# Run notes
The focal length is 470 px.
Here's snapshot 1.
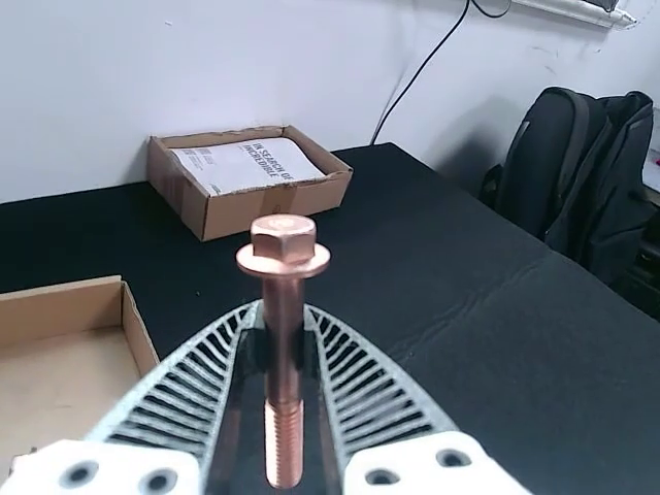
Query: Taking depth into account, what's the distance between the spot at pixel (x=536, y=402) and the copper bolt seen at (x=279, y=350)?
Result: 37.0 cm
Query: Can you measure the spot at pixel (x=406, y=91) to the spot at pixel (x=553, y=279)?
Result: 32.9 cm
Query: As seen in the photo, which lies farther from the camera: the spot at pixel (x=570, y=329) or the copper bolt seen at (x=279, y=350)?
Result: the spot at pixel (x=570, y=329)
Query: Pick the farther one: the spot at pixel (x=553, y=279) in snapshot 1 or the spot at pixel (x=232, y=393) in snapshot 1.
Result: the spot at pixel (x=553, y=279) in snapshot 1
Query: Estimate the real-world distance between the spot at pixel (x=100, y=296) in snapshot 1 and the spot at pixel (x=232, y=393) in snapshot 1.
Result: 24.2 cm
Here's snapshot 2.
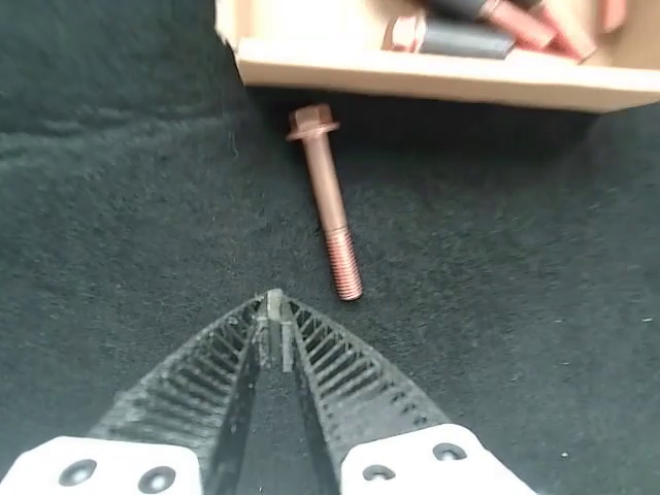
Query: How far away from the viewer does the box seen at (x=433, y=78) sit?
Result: 14.3 cm
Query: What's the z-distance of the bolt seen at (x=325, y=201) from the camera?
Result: 16.7 cm
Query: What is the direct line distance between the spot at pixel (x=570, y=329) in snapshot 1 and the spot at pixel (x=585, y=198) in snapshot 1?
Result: 65.9 cm
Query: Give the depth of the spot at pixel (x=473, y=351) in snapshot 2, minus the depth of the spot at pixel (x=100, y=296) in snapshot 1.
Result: -11.6 cm
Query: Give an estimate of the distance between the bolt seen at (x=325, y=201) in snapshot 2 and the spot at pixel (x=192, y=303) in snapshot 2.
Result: 6.3 cm
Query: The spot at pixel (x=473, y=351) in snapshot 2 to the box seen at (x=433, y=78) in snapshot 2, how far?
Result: 10.7 cm
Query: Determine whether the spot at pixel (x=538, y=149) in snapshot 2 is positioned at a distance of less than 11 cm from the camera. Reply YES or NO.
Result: NO
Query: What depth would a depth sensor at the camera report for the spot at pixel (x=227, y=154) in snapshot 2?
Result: 17.5 cm
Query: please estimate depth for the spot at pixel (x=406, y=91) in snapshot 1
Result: 68.6 cm
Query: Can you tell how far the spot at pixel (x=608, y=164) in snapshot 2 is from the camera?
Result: 18.4 cm
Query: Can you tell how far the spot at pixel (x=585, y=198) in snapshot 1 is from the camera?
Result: 106.1 cm
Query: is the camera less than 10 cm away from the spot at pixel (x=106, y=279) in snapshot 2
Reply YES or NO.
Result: NO
